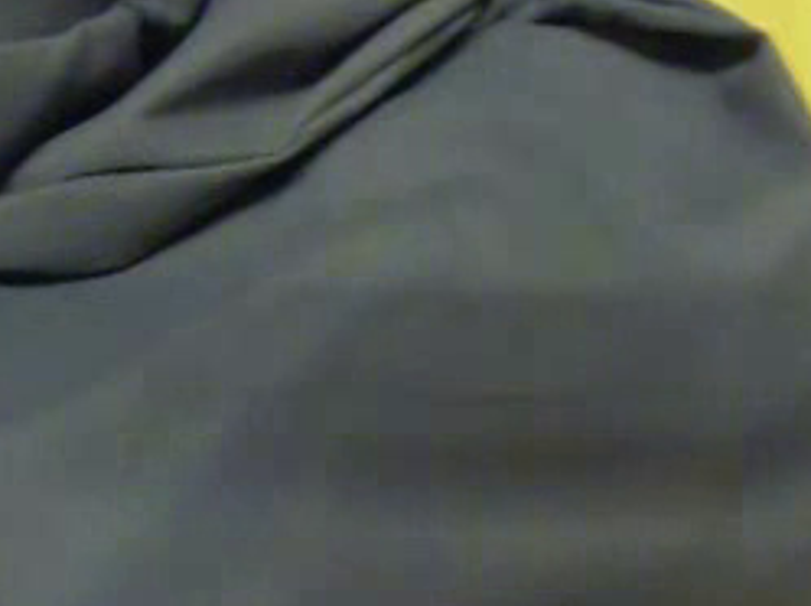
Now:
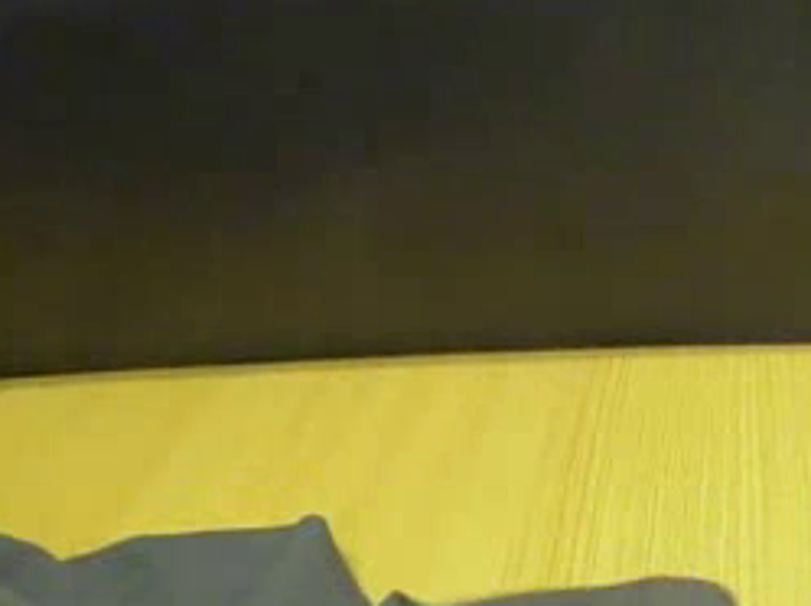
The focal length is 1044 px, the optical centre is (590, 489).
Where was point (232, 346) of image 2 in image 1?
out of view
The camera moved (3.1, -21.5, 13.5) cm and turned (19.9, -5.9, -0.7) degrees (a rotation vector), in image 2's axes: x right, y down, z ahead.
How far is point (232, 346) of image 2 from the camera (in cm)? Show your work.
In image 1: out of view, so can't triangulate
Depth ≈ 50.5 cm
